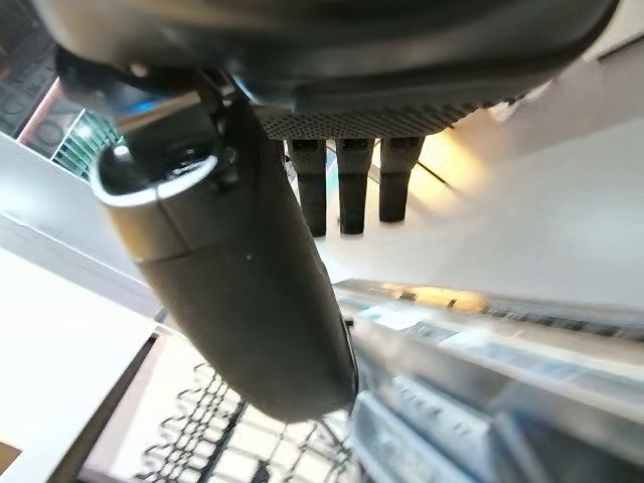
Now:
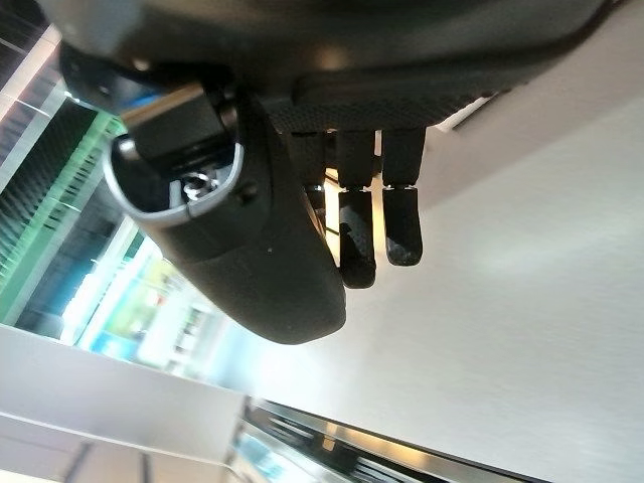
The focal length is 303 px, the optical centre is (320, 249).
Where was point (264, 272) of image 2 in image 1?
on the gripper
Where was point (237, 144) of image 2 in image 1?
moved
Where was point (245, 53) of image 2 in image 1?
on the gripper
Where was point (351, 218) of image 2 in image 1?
moved
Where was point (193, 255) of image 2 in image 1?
on the gripper
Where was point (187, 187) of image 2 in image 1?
moved
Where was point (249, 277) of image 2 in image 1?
on the gripper
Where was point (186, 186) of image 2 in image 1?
moved
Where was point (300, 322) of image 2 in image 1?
on the gripper
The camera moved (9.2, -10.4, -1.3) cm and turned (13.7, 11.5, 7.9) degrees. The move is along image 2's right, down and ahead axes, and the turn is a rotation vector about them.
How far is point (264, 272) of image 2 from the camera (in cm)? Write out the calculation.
Match in image 1: it moves with the camera, so can't triangulate
Depth ≈ 6.9 cm
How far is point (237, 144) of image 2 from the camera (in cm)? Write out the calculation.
Match in image 1: it moved, so can't triangulate
Depth ≈ 5.2 cm
